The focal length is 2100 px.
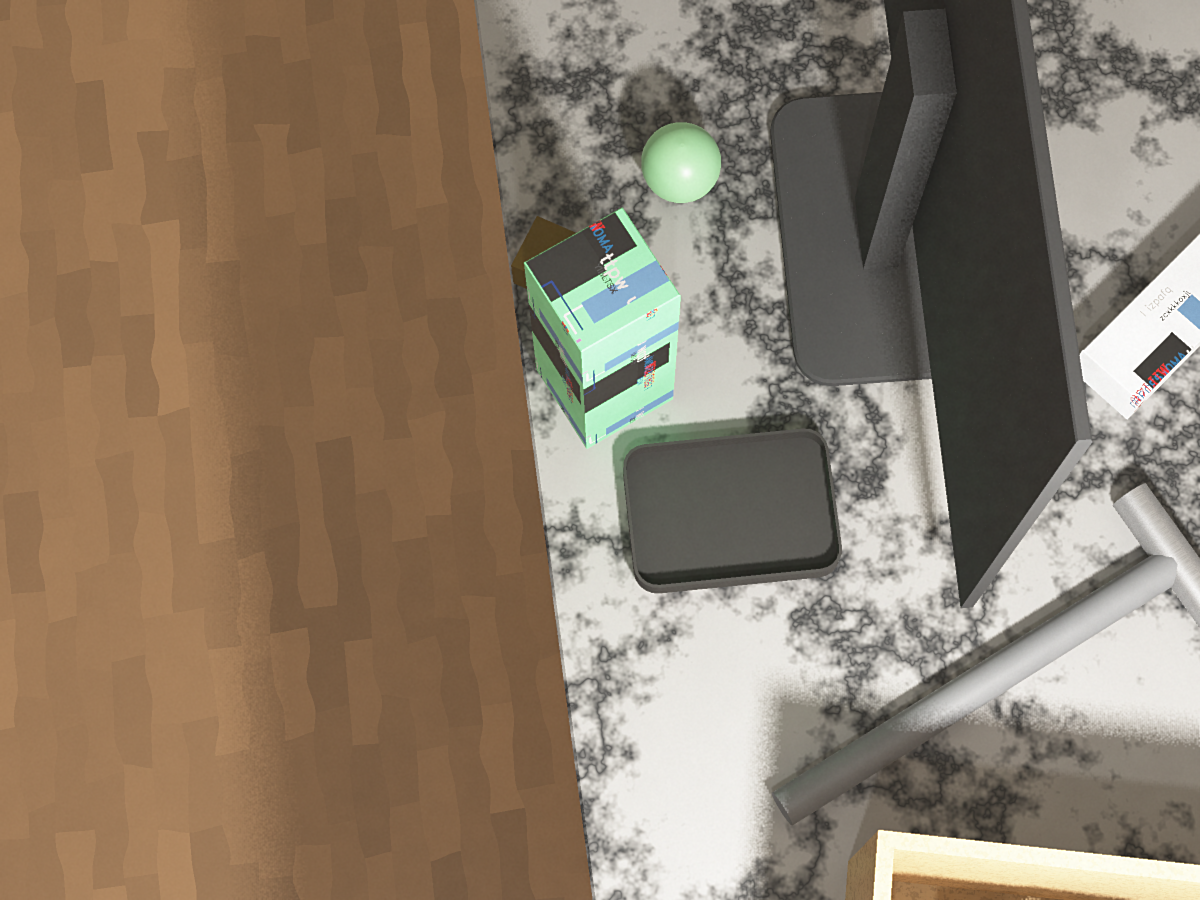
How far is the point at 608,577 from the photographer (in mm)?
1432

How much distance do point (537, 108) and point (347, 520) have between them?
2.732ft

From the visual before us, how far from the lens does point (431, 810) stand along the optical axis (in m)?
2.176

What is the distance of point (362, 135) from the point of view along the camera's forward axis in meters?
2.401

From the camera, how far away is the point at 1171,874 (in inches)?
47.36

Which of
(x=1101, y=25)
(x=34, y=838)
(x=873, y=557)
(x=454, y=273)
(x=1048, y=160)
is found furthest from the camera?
(x=454, y=273)

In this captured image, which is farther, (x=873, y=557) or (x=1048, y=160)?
(x=873, y=557)

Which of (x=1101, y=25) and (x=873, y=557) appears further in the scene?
(x=1101, y=25)

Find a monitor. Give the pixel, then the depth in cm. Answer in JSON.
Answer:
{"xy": [971, 256], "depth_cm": 122.7}

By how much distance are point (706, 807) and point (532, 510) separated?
0.911 metres

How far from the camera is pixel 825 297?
4.854 ft

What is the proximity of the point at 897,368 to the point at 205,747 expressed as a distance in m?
1.028

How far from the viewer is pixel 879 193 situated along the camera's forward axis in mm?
1386

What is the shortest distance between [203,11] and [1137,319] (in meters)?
1.373

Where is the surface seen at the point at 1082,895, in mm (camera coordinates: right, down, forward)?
(305, 281, 1328)

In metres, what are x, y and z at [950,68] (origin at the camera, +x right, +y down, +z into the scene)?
(0.205, -0.224, 1.232)

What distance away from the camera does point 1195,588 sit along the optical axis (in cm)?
140.0

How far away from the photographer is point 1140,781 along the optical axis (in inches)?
54.64

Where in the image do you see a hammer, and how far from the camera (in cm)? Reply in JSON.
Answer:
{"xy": [1012, 659], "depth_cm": 138.7}
